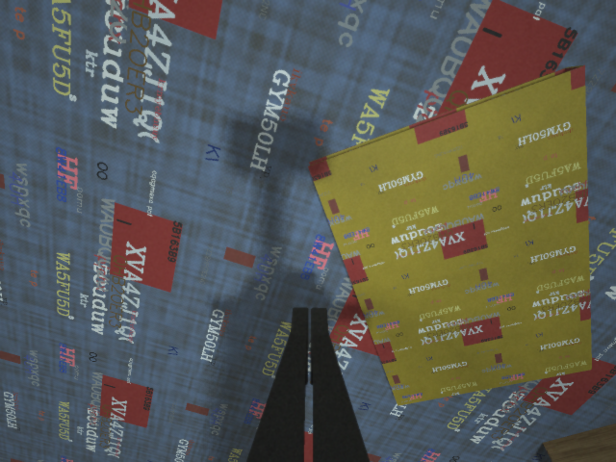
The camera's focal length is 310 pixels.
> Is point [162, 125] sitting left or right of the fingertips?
left
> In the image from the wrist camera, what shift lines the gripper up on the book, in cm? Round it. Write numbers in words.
right by nine centimetres; up by two centimetres
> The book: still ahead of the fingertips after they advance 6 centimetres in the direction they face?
no
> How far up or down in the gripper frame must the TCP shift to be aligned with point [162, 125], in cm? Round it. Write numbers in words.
up by eight centimetres
